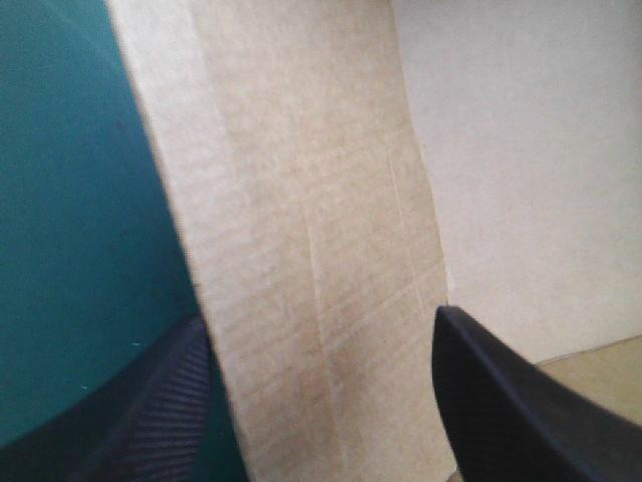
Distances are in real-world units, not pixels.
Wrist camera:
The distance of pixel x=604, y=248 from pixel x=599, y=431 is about 0.19 meters.
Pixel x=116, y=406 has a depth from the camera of 0.08 meters.
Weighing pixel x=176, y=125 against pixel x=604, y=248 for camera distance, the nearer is pixel x=176, y=125.
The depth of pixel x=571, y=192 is 0.23 meters.
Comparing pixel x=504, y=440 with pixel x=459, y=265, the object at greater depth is pixel x=459, y=265.
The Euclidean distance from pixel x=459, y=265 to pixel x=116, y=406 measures 0.18 meters.
